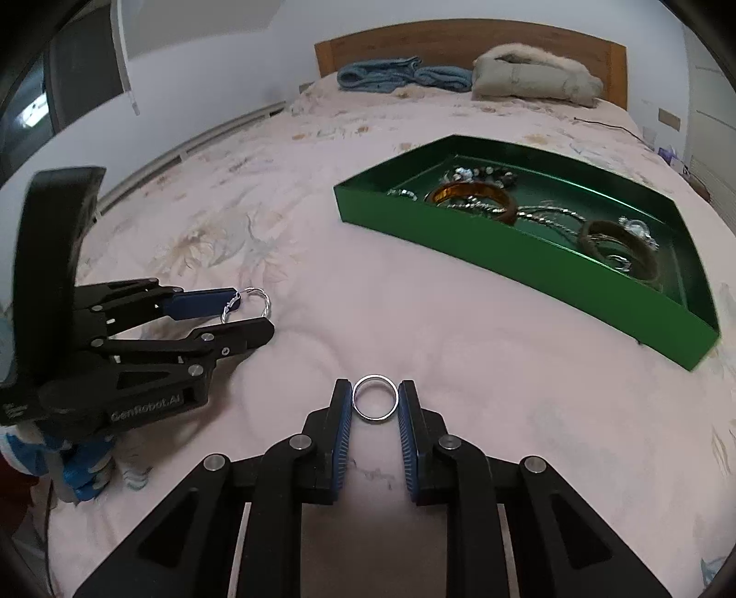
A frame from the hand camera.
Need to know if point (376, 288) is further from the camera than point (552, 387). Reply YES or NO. YES
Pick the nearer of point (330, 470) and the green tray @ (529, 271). point (330, 470)
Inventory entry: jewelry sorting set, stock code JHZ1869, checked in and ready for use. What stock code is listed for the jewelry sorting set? JHZ1869
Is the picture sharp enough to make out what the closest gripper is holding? Yes, the nearest gripper and the item in its jaws are reasonably sharp.
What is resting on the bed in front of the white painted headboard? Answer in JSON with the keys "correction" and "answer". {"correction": "The headboard is brown and looks like wood, not painted white.", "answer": "Folded blue cloth and a pale pillow-like item are in front of it."}
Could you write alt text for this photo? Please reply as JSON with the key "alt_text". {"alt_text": "Two black grippers each hold a ring above a pale patterned bedspread, with a green tray of jewelry nearby."}
